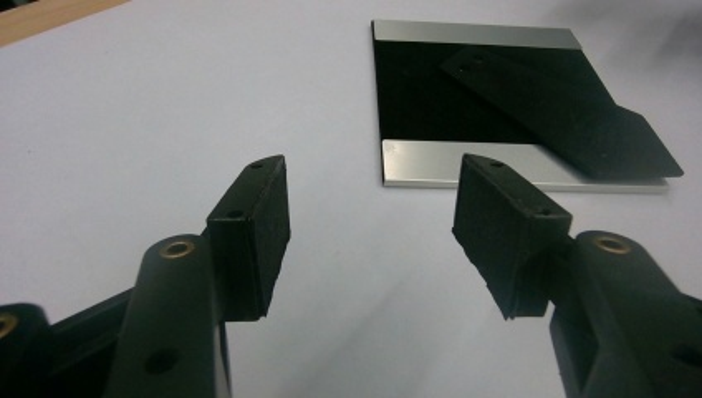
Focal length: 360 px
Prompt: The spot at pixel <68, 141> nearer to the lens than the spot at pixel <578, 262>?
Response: no

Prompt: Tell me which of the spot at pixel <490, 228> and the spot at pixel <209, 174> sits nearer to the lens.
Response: spot at pixel <490, 228>

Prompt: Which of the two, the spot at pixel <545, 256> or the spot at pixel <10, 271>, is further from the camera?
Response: spot at pixel <10, 271>

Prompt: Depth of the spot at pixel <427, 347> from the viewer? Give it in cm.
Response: 14.8

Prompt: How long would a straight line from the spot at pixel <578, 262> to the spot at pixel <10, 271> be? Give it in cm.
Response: 21.4

